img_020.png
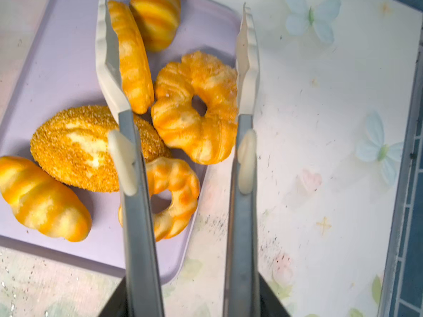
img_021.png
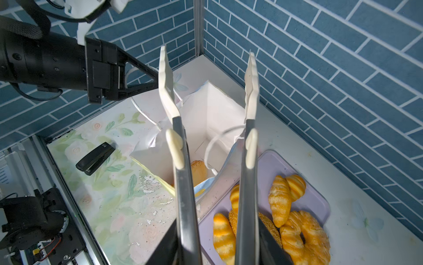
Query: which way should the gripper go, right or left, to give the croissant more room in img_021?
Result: left
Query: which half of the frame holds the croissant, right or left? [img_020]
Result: left
